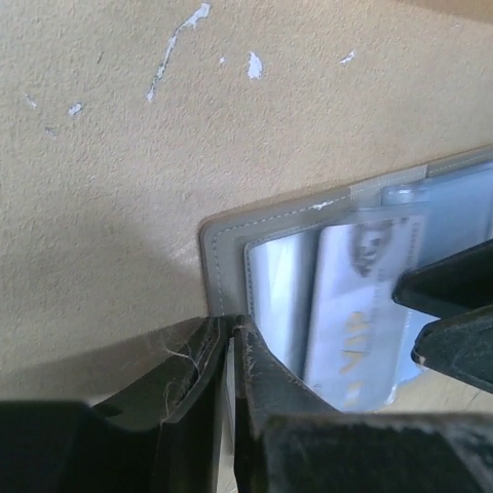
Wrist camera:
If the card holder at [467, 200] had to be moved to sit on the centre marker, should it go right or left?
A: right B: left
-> B
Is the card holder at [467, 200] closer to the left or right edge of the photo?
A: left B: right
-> B
